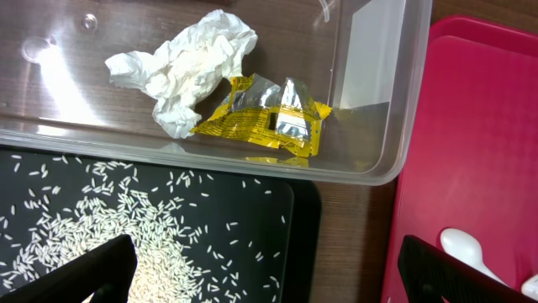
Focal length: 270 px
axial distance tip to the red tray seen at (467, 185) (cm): 16.5
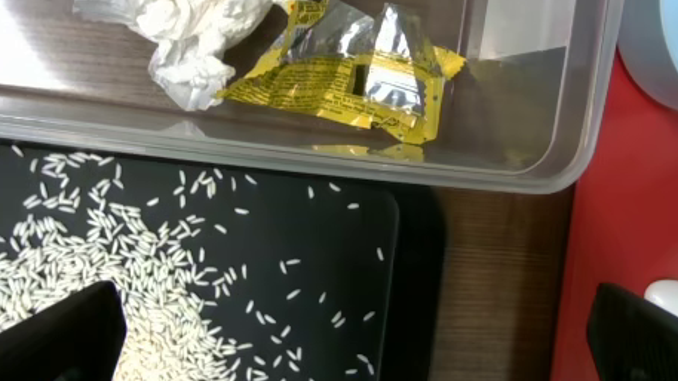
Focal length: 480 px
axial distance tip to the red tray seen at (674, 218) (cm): 15.6
